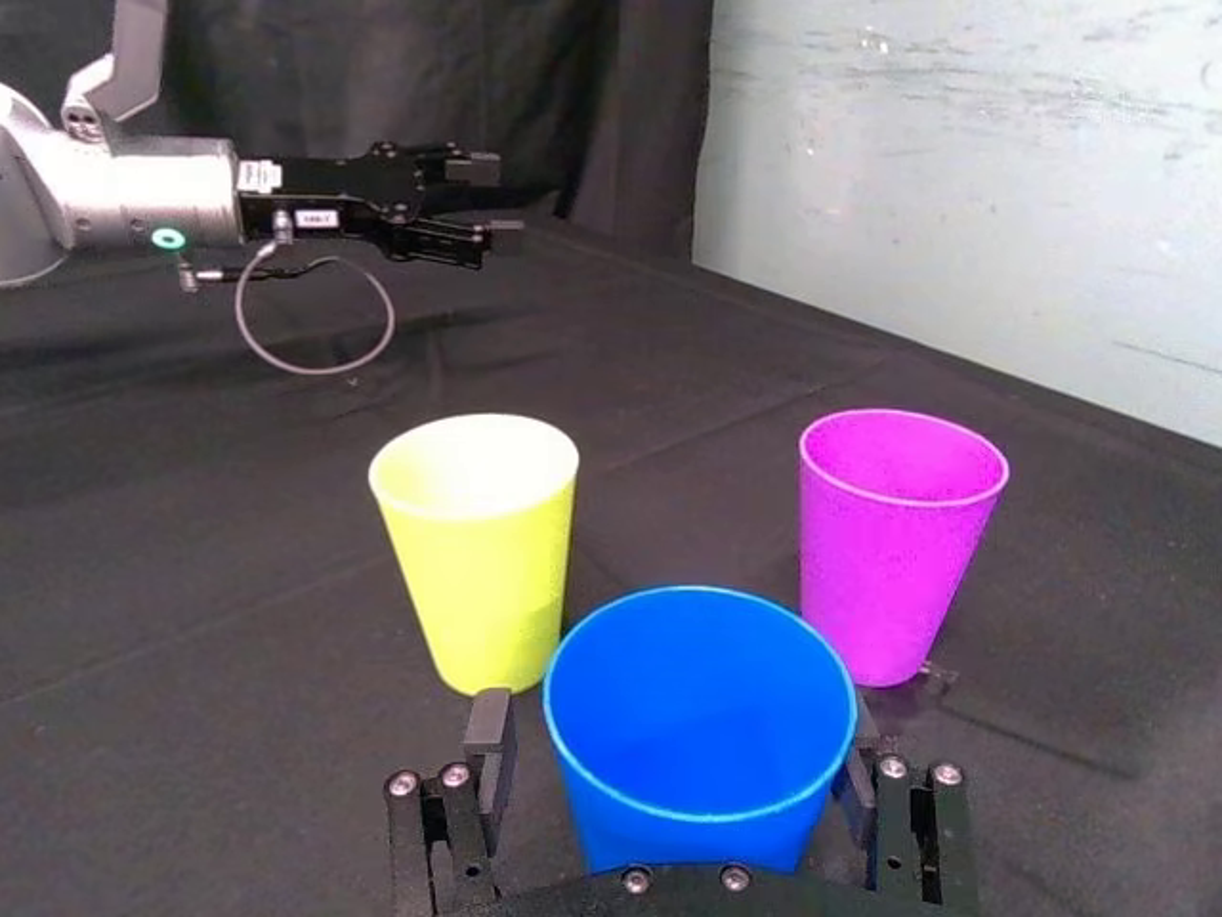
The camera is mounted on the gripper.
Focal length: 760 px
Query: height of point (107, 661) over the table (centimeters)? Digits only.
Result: 0.0
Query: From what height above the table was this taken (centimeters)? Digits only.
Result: 20.1
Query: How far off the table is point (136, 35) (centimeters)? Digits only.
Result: 19.5
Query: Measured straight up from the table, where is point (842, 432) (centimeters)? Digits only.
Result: 7.3
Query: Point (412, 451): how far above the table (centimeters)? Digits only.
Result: 7.8
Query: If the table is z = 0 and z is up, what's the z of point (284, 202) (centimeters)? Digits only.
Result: 11.8
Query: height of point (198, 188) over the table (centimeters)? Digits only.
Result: 12.8
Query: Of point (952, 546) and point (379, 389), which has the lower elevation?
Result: point (379, 389)
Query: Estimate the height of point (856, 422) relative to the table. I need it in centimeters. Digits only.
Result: 7.6
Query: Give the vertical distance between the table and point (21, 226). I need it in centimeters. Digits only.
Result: 11.4
